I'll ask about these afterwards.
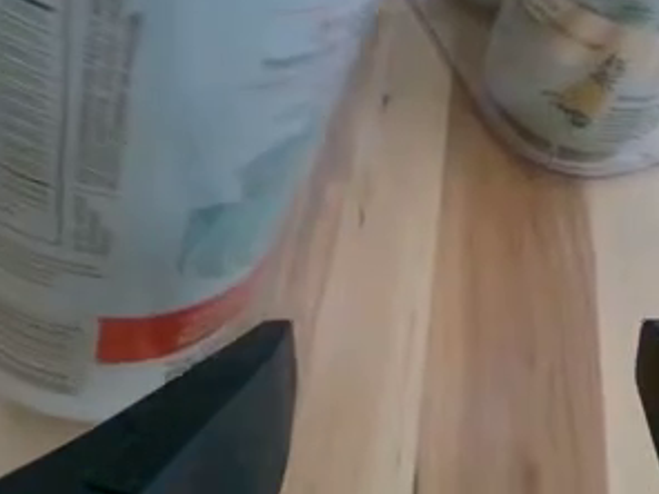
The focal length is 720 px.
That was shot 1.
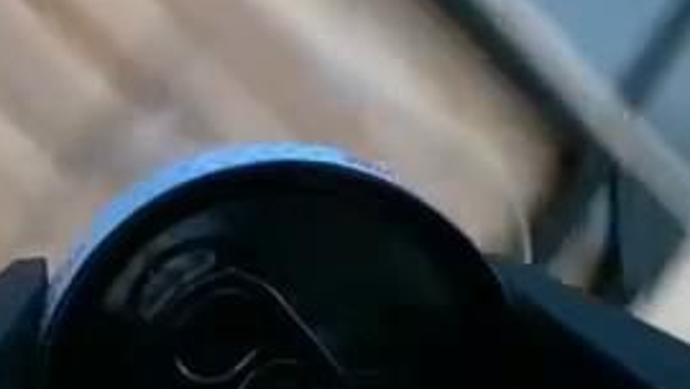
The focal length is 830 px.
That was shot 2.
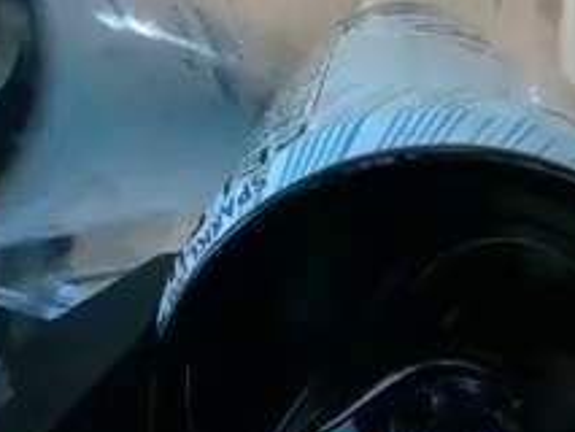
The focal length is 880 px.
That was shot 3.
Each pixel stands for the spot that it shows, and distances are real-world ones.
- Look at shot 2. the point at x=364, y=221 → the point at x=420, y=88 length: 349 mm
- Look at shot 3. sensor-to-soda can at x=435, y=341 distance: 77 mm
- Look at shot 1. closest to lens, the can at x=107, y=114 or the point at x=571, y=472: the can at x=107, y=114
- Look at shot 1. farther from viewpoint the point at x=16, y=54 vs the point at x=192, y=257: the point at x=192, y=257
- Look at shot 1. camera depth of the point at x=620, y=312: 181 mm
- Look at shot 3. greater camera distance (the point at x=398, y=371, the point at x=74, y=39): the point at x=74, y=39
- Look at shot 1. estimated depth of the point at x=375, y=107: 212 mm
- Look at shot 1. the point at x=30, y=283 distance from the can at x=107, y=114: 39 mm
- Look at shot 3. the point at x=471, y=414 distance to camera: 78 mm
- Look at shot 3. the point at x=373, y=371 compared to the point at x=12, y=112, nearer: the point at x=373, y=371
